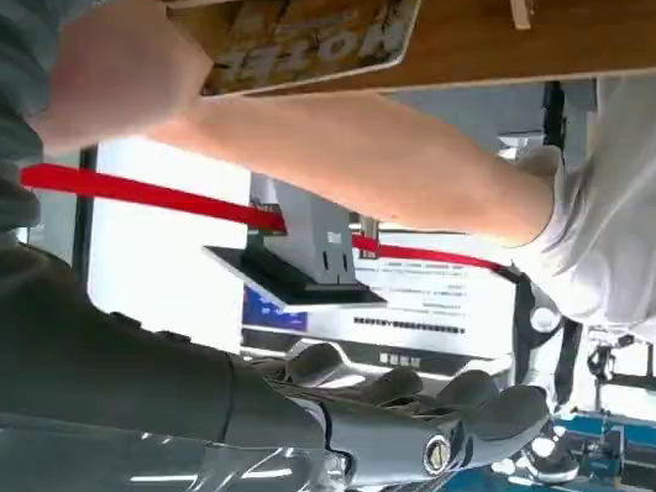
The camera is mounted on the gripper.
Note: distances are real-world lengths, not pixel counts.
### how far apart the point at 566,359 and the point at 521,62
roughly 1880 millimeters

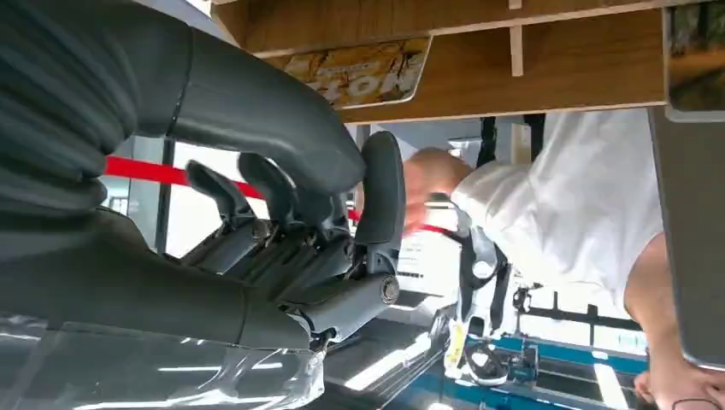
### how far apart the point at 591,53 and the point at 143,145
roughly 4448 millimeters

